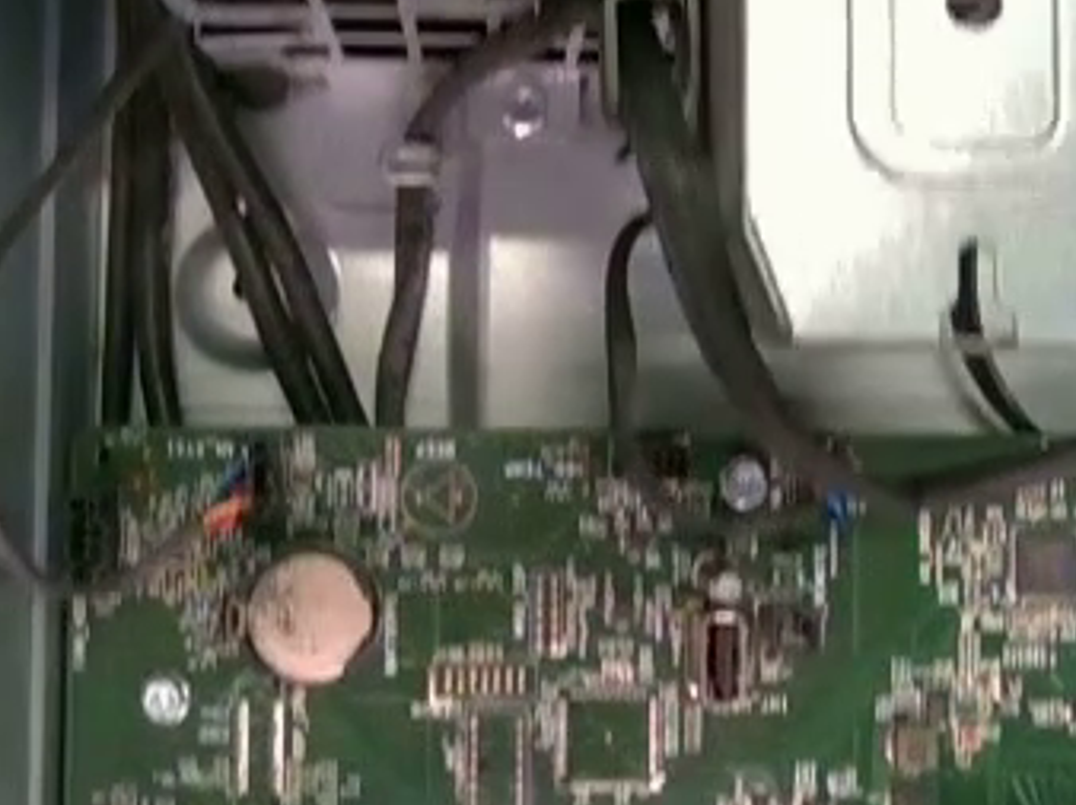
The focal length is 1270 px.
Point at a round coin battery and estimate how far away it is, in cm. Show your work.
Pixel: (316, 615)
Opposite edges: (262, 663), (354, 571)
Size in the image = sqrt((354 - 262)**2 + (663 - 571)**2) = 130 px
Real size ~ 2.1 cm
Depth = focal length * real size / size in the image = 1270 * 2.1 / 130 = 20.5 cm
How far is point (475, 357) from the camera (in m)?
0.225
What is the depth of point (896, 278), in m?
0.130
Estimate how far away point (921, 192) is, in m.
0.130
